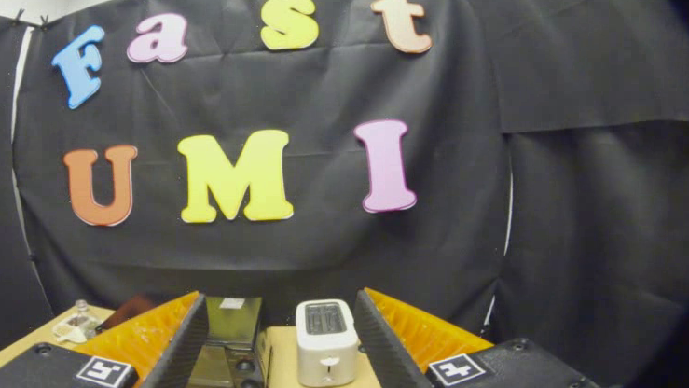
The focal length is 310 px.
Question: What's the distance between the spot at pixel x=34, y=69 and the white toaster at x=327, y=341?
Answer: roughly 1592 mm

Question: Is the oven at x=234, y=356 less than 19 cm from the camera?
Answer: No

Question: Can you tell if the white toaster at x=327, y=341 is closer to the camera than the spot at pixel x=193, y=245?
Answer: Yes

